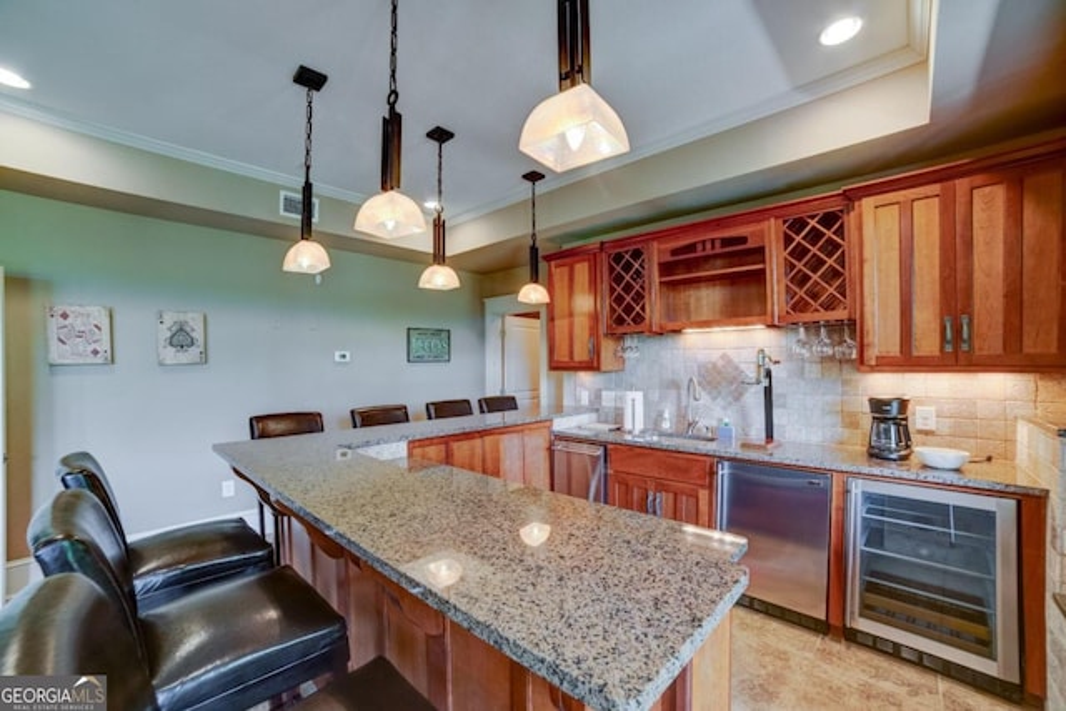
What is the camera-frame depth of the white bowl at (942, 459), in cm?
208.2
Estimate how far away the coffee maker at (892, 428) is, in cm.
231.4
